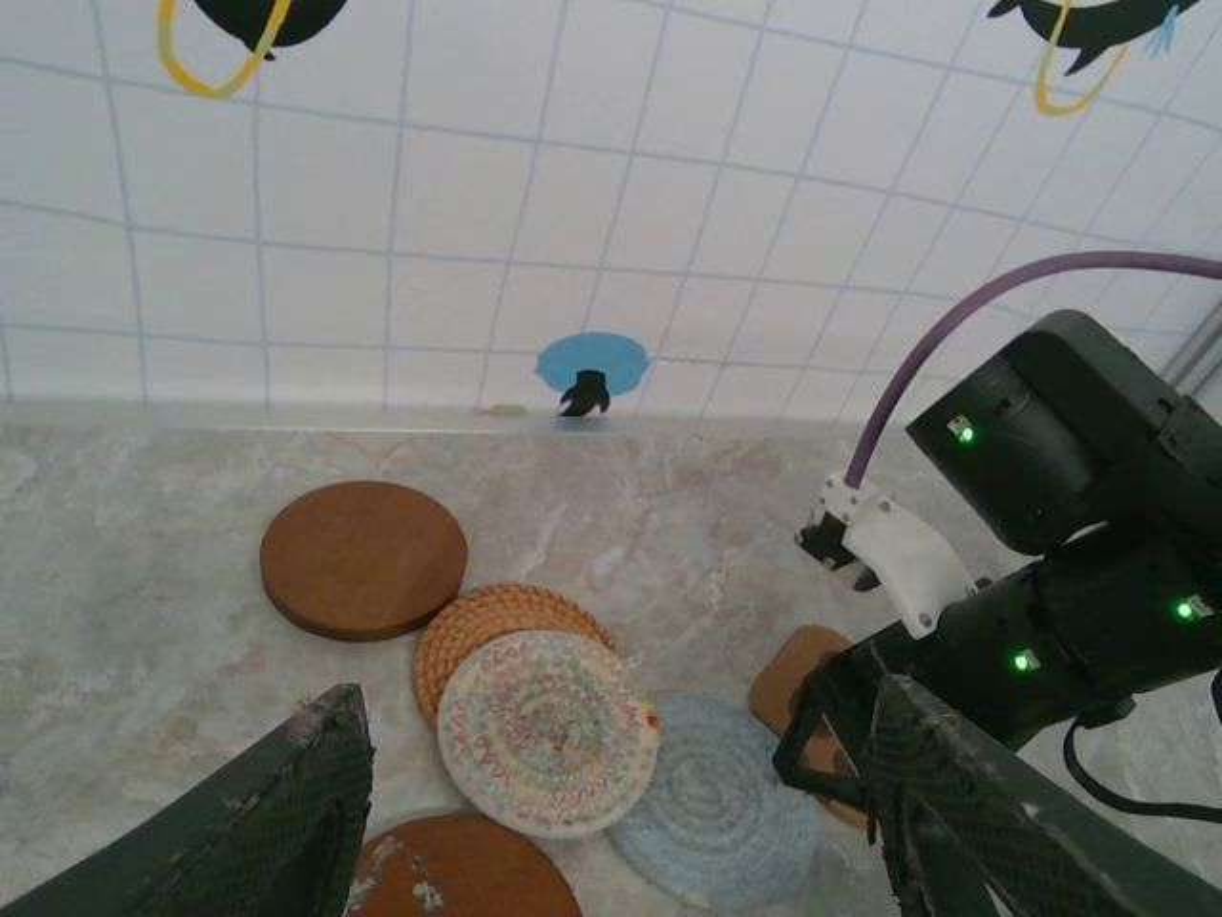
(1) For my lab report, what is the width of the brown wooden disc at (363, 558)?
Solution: Side to side, the width of the brown wooden disc at (363, 558) is about 0.107 m.
